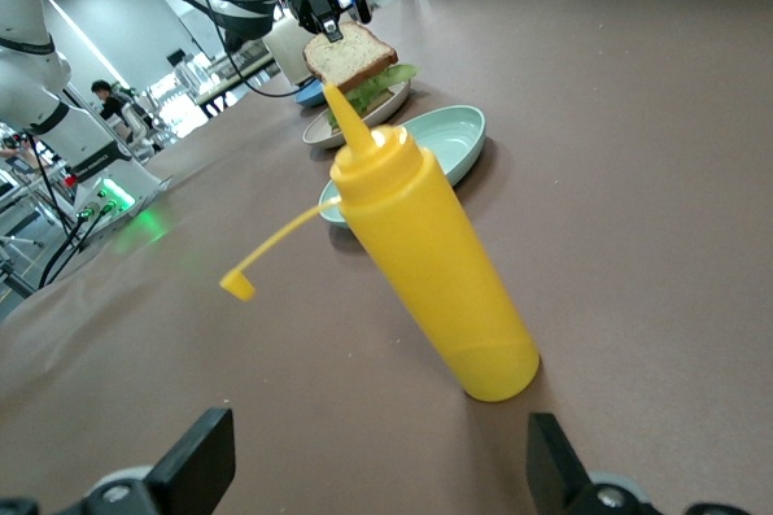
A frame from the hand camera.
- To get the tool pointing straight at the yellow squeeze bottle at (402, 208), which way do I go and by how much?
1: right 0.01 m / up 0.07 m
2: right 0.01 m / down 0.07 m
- 1
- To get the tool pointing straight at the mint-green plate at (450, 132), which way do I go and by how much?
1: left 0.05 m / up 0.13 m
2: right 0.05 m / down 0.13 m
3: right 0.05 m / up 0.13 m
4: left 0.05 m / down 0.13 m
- 3
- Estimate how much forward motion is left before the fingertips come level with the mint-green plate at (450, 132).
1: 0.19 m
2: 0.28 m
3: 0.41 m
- 3
